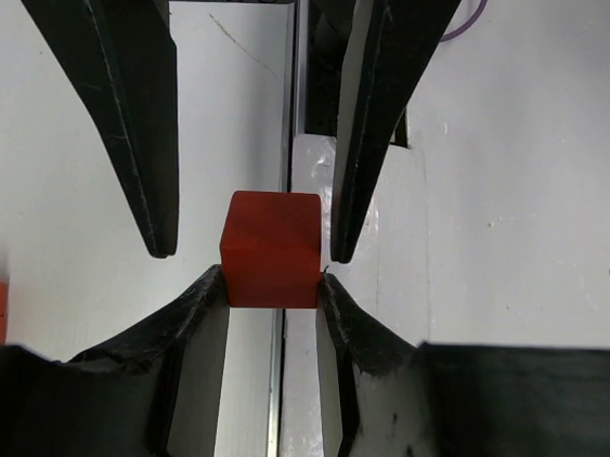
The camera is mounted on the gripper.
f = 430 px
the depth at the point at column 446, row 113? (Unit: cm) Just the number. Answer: 49.1
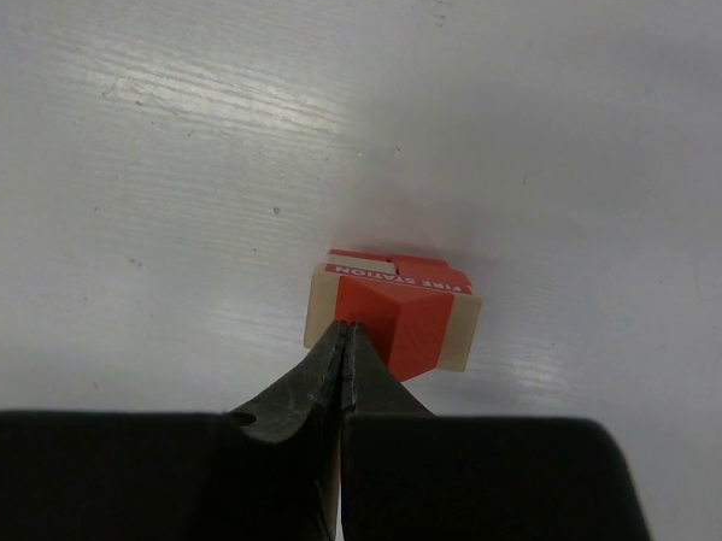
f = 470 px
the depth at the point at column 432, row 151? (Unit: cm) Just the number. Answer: 22.0
